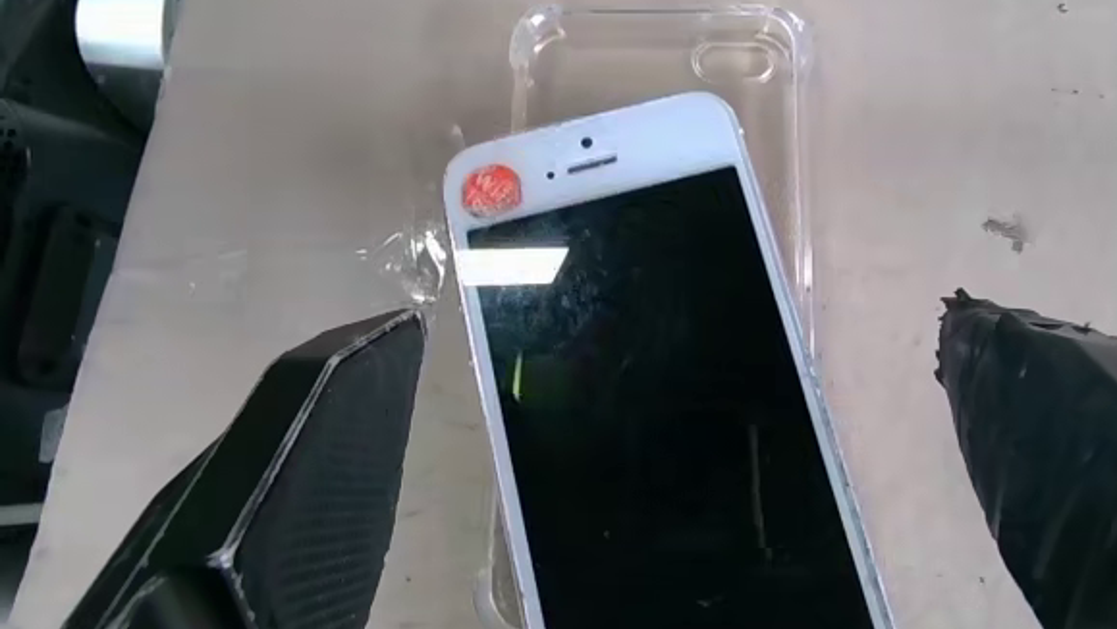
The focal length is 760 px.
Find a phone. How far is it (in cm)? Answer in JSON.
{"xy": [676, 425], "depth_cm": 12.9}
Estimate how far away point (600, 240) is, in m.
0.138
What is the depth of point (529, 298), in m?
0.136
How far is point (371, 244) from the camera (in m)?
0.155
